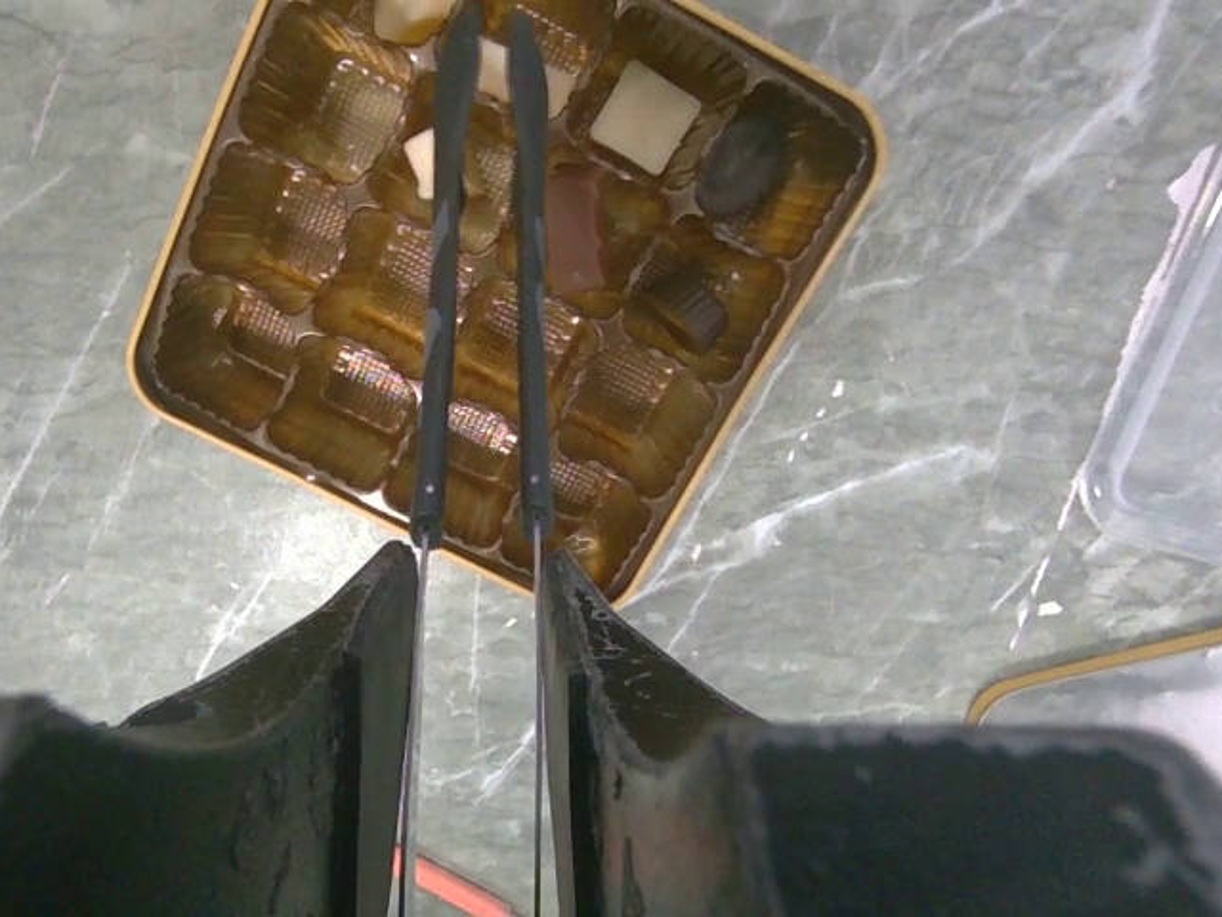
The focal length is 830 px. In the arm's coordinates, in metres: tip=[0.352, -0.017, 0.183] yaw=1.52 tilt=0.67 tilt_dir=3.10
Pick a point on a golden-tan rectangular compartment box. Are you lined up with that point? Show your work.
Golden-tan rectangular compartment box: pixel (277, 329)
Where the gripper would land if lowered vertically: (502, 435)
Offset right in the picture ~ -0.073 m
Offset up in the picture ~ 0.033 m
Picture right, in the arm's axes = (cos(yaw), sin(yaw)) = (cos(1.52), sin(1.52)) = (0.051, 0.999)
Picture up, in the arm's axes = (-sin(yaw), cos(yaw)) = (-0.999, 0.051)
Move = offset right * picture right + offset up * picture up = -0.073 * (0.051, 0.999) + 0.033 * (-0.999, 0.051) = (-0.037, -0.071) m
Goal = tip + move = (0.352, -0.017) + (-0.037, -0.071) = (0.315, -0.088) m
Distance to move = sqrt((-0.037)**2 + (-0.071)**2) = 0.080 m
Lined up (within 0.02 m)? 0.080 >= 0.02, so no
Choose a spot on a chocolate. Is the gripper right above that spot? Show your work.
Chocolate: pixel (682, 304)
Where the gripper would land if lowered vertically: (502, 435)
Offset right in the picture ~ 0.057 m
Offset up in the picture ~ 0.042 m
Picture right, in the arm's axes = (cos(yaw), sin(yaw)) = (cos(1.52), sin(1.52)) = (0.051, 0.999)
Picture up, in the arm's axes = (-sin(yaw), cos(yaw)) = (-0.999, 0.051)
Move = offset right * picture right + offset up * picture up = 0.057 * (0.051, 0.999) + 0.042 * (-0.999, 0.051) = (-0.039, 0.059) m
Goal = tip + move = (0.352, -0.017) + (-0.039, 0.059) = (0.313, 0.042) m
Distance to move = sqrt((-0.039)**2 + 0.059**2) = 0.071 m
Lined up (within 0.02 m)? 0.071 >= 0.02, so no
